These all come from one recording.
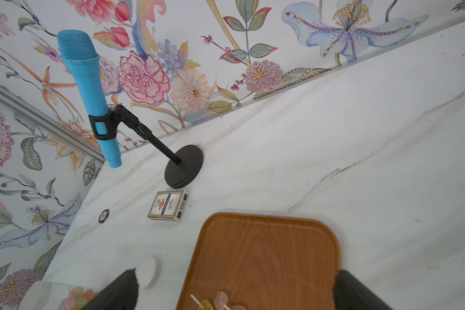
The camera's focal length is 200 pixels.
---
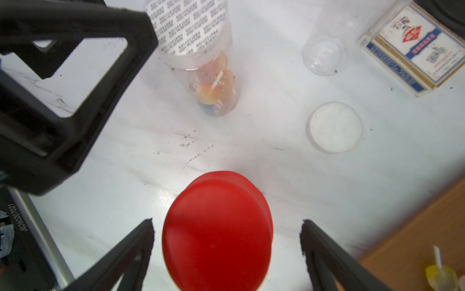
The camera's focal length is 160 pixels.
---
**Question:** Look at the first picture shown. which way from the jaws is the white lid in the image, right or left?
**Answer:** left

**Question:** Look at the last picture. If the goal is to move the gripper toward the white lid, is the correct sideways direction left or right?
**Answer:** right

